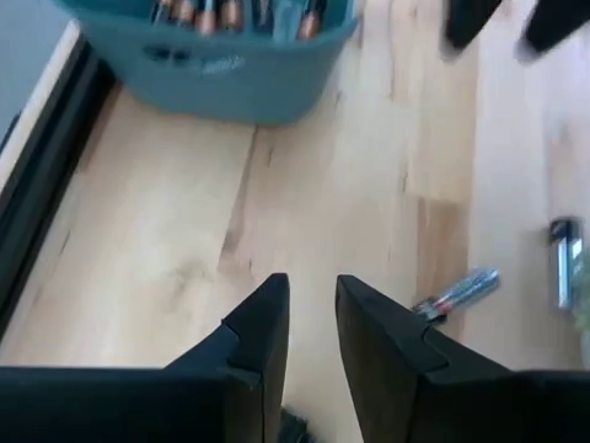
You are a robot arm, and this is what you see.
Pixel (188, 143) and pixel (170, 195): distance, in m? 0.035 metres
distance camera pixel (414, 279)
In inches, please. 8.4 inches
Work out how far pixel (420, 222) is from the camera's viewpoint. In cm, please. 22.5 centimetres
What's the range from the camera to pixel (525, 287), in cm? 21.5 centimetres
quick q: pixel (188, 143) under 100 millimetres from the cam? no
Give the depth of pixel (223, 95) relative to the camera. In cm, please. 20.8 centimetres
